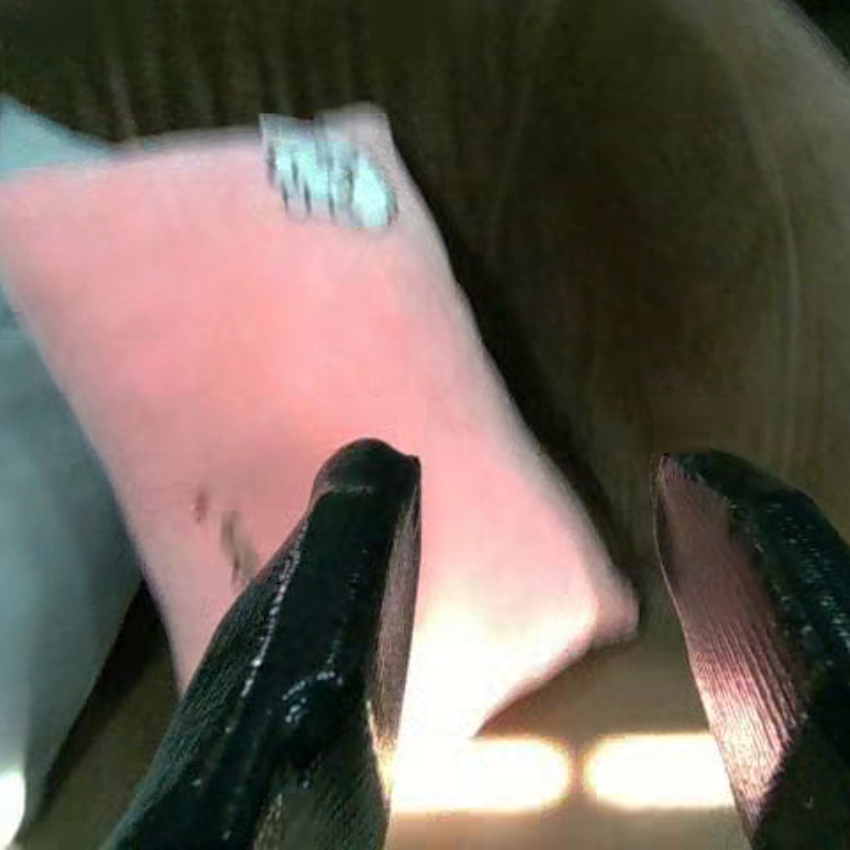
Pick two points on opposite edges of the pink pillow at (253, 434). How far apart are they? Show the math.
Real size ~ 21.2 cm
Edges: (120, 502), (473, 325)
Size in the image = sqrt((473 - 120)**2 + (502 - 325)**2) = 395 px
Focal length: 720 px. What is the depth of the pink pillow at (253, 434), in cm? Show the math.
Distance = focal length * real size / size in the image = 720 * 21.2 / 395 = 38.6 cm
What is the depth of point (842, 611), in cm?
6.1
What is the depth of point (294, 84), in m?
0.529
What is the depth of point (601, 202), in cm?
44.0
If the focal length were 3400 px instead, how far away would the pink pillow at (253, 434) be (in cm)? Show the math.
Distance = focal length * real size / size in the image = 3400 * 21.2 / 395 = 182.5 cm
